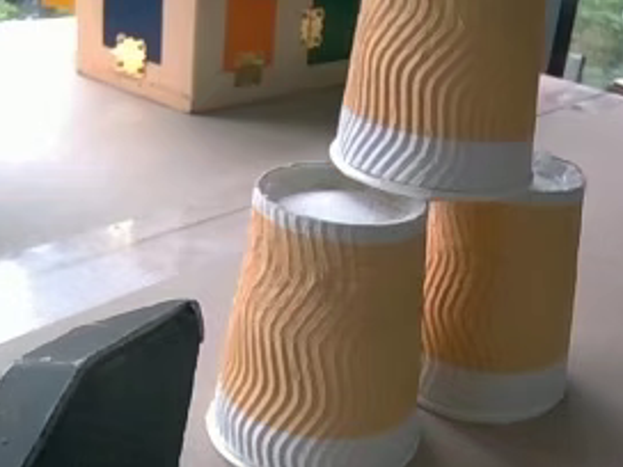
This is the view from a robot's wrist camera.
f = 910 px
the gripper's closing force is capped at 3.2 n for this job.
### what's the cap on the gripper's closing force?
The closing force is capped at 3.2 n.

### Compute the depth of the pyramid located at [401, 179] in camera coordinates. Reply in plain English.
I'd say 28.0 cm.

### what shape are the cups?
They're tapered round cups, like cones with the tips cut off, and they're sitting upside down.

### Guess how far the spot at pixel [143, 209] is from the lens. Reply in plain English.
46.3 cm, roughly.

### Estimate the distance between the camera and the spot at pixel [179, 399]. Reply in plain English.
Estimated at 9.8 cm.

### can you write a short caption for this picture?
Three ridged paper cups stacked in a little pyramid on a grey tabletop.

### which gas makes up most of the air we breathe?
nitrogen

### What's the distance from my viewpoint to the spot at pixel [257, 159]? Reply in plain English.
Depth: 54.5 cm.

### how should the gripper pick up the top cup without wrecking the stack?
Grip it gently by the sides and lift it straight up so it doesn't get crushed or knock the lower cups.

